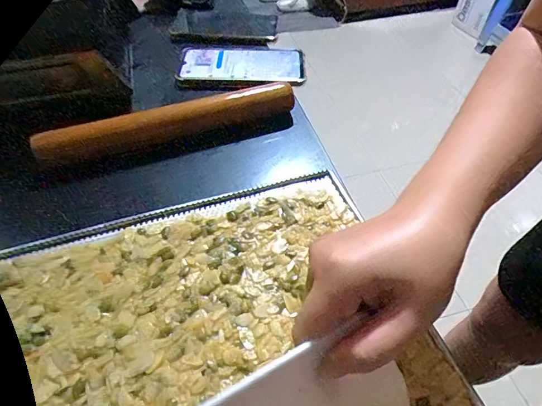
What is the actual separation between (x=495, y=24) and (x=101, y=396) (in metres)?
2.300

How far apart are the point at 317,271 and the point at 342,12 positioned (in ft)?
8.048

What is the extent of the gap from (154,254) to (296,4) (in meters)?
2.469

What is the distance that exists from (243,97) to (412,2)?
8.267 ft

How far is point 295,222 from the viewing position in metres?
0.353

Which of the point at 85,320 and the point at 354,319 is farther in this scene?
the point at 85,320

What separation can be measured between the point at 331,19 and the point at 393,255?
2.495 meters

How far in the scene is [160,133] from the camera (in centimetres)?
40.8

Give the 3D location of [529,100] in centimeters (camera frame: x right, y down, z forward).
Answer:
(18.2, -7.3, 27.3)

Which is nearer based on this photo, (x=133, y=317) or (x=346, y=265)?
(x=346, y=265)

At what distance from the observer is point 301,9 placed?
95.29 inches

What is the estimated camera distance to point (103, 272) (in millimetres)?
320

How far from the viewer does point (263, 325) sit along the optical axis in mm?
290

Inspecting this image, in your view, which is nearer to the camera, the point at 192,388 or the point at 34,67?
the point at 192,388

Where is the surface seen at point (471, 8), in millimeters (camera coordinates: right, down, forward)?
(1038, -1007, 2001)

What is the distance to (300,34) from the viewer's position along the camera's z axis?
235.3 centimetres

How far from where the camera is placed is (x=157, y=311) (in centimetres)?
29.8

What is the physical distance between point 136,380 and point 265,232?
152mm

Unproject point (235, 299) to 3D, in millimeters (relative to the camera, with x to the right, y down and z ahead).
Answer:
(-27, 76, 303)

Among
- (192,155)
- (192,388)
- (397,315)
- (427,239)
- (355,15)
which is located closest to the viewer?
(397,315)

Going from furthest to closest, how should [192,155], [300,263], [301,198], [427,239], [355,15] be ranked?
1. [355,15]
2. [192,155]
3. [301,198]
4. [300,263]
5. [427,239]

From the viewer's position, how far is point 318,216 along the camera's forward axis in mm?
359

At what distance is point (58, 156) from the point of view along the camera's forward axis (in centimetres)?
38.9
